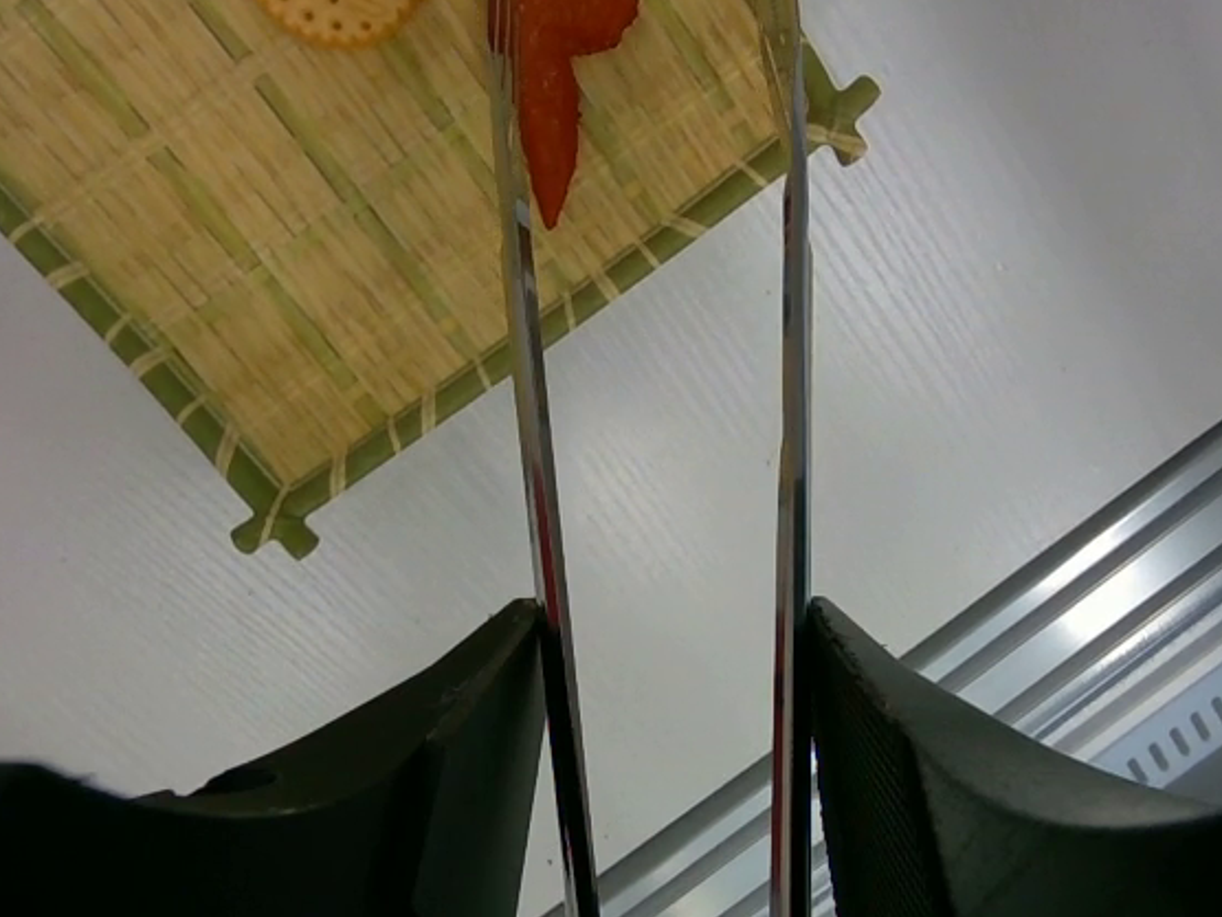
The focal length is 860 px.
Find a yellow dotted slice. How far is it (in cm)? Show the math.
Location: (348, 14)
Endpoints: (269, 14), (412, 14)
Size in the image = 412 − 269 = 143 px
Actual size ≈ 3.5 cm
Distance from the camera = focal length × actual size ÷ size in the image = 860 × 3.5 ÷ 143 = 21.0 cm
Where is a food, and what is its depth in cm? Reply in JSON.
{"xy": [568, 18], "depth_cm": 22.6}
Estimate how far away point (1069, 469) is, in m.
0.32
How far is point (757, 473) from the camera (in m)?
0.30
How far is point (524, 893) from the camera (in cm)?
33.6
